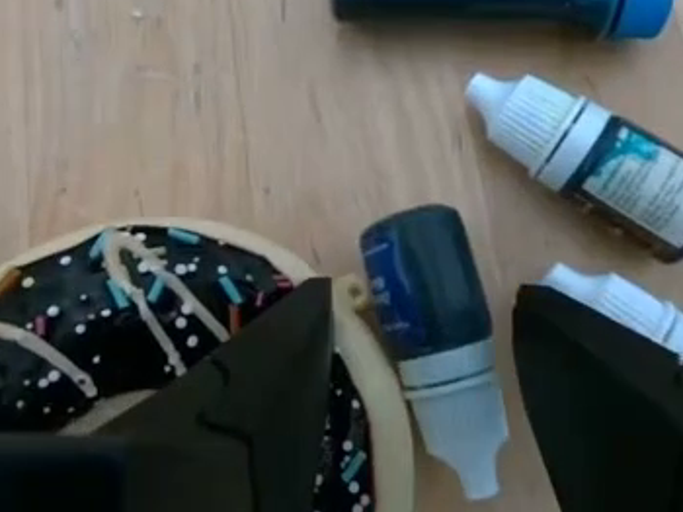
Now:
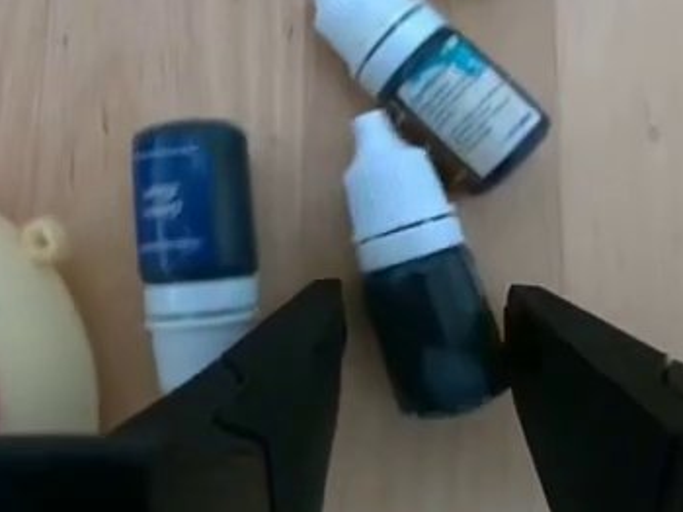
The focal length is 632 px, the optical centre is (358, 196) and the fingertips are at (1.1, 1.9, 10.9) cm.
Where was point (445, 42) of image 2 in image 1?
[618, 134]
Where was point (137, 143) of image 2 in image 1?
[364, 242]
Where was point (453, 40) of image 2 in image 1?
[624, 130]
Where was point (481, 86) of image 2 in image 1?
[661, 169]
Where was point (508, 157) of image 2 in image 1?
out of view
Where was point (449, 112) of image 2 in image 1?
[636, 197]
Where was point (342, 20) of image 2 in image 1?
[516, 133]
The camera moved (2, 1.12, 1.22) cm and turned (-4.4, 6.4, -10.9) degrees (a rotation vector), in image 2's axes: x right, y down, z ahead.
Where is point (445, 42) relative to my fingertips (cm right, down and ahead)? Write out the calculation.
Same point in image 1: (618, 134)
Lens distortion: small
With the camera's turn undone = (618, 134) rotated by (4.4, -6.4, 10.9) degrees = (552, 131)
Shift in x = 552 - 445 = 107 px
Pixels from centre = 552 - 358 = 194 px
Depth = (focal length × move right - pixels from centre × move ahead) / shift = (632 × 2 - 194 × 1.22) / 107 = (1264 - 236.68) / 107 = 1027.32 / 107 = 9.6 cm
Right of the camera = (x - centre x) × depth / focal length = (445 - 358) × 9.6 / 632 = 1.3 cm
Down from the camera = (y - centre y) × depth / focal length = (42 - 196) × 9.6 / 632 = -2.3 cm
Offset = (right, down, depth) - fingertips = (1.3, -2.3, 9.6) - (1.1, 1.9, 10.9) = (0.2, -4.2, -1.3) cm
Between the fingers? no
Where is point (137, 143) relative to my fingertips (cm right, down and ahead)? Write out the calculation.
Same point in image 1: (364, 242)
Lens distortion: small
With the camera's turn undone = (364, 242) rotated by (4.4, -6.4, 10.9) degrees = (289, 187)
Shift in x = 289 - 137 = 152 px
Pixels from centre = 289 - 358 = -69 px
Depth = (focal length × move right - pixels from centre × move ahead) / shift = (632 × 2 - (-69) × 1.22) / 152 = (1264 - (-84.18)) / 152 = 1348.18 / 152 = 8.9 cm
Right of the camera = (x - centre x) × depth / focal length = (137 - 358) × 8.9 / 632 = -3.1 cm
Down from the camera = (y - centre y) × depth / focal length = (143 - 196) × 8.9 / 632 = -0.7 cm
Offset = (right, down, depth) - fingertips = (-3.1, -0.7, 8.9) - (1.1, 1.9, 10.9) = (-4.2, -2.6, -2.0) cm
Between the fingers? no
